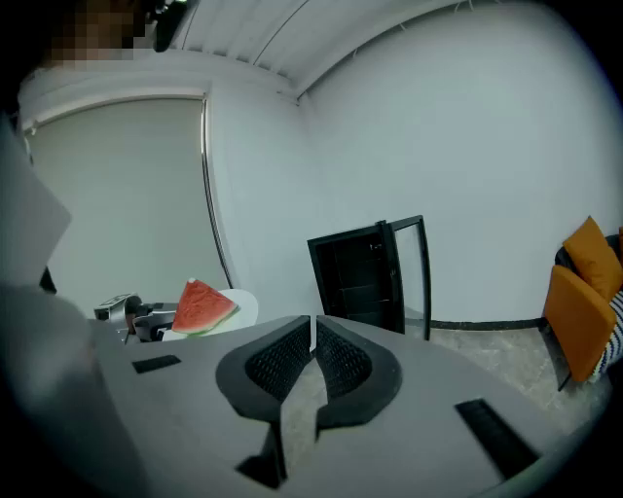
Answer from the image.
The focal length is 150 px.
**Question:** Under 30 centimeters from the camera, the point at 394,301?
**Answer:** no

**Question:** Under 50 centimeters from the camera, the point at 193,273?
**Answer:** no

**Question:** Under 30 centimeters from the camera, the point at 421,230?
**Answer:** no

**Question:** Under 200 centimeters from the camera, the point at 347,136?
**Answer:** yes

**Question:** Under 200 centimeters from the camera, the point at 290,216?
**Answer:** yes

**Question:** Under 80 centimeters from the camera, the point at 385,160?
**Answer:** no

